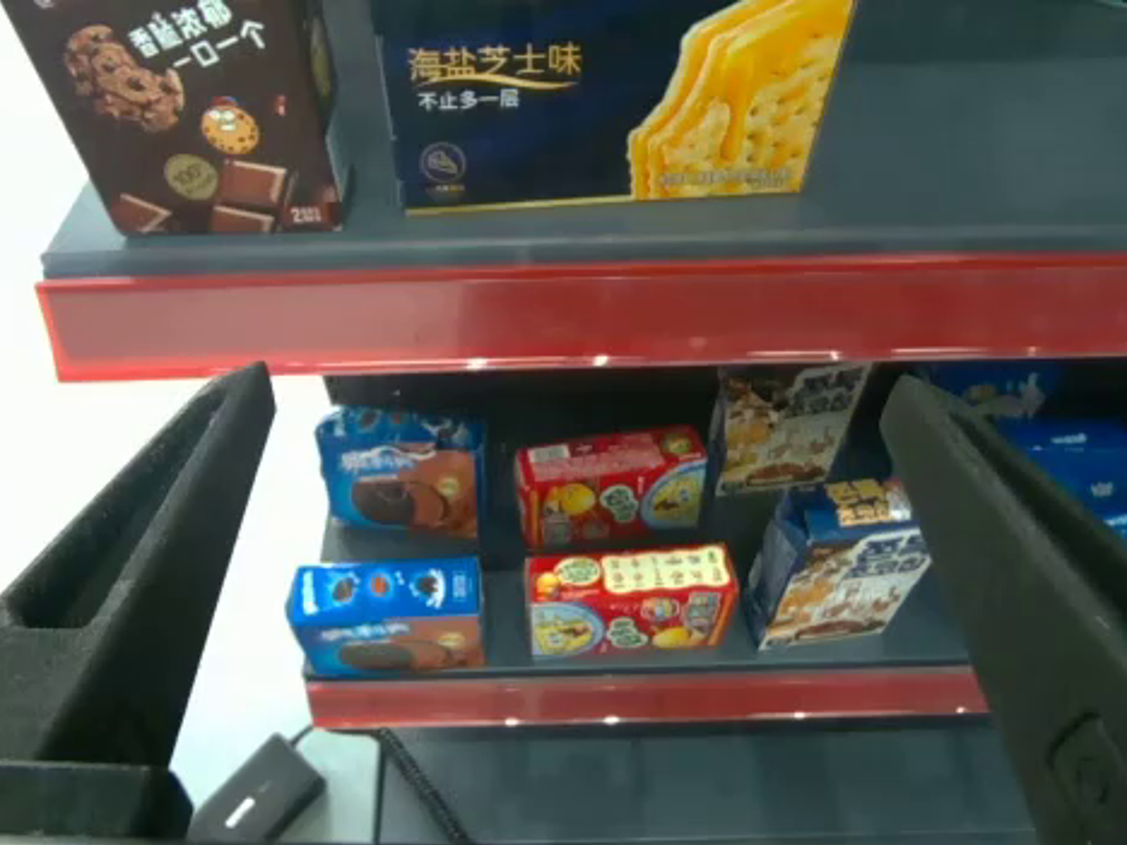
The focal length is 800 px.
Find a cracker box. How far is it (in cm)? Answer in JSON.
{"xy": [629, 600], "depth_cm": 54.6}
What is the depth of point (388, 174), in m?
0.29
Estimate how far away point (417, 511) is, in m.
0.60
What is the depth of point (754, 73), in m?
0.25
